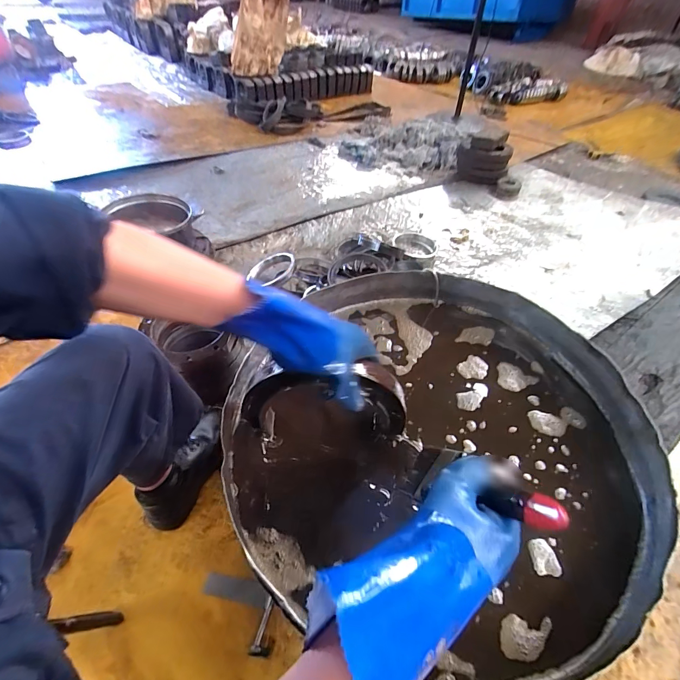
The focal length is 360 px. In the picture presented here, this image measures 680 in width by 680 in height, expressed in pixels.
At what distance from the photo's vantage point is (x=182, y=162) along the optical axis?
6.232ft

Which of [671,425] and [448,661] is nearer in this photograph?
[448,661]

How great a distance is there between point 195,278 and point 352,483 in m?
0.324

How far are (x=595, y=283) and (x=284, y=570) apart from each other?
1359 millimetres

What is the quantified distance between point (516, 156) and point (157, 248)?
2298 mm

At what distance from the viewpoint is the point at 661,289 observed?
1.240 m

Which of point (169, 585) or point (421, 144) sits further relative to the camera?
point (421, 144)

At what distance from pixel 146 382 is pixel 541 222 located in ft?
5.363

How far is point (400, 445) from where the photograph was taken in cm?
50.9

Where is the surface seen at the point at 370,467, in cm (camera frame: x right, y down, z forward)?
(4.1, 17.4, 49.3)

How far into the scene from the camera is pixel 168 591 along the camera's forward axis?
671mm

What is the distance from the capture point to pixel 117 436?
42.9 cm

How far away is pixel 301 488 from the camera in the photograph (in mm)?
477

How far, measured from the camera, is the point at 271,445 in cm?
51.1

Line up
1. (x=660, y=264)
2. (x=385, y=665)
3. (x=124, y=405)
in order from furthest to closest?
1. (x=660, y=264)
2. (x=124, y=405)
3. (x=385, y=665)

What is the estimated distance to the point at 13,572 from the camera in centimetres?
22.9

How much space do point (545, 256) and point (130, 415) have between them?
1.453 m

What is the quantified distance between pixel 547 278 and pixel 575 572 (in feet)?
3.641

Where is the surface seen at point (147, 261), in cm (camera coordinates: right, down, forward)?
(-17.3, -7.1, 32.5)

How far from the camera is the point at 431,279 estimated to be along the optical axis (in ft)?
2.245

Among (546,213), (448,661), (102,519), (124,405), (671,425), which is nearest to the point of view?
(448,661)

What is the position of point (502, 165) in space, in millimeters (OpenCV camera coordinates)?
(750, -805, 1664)
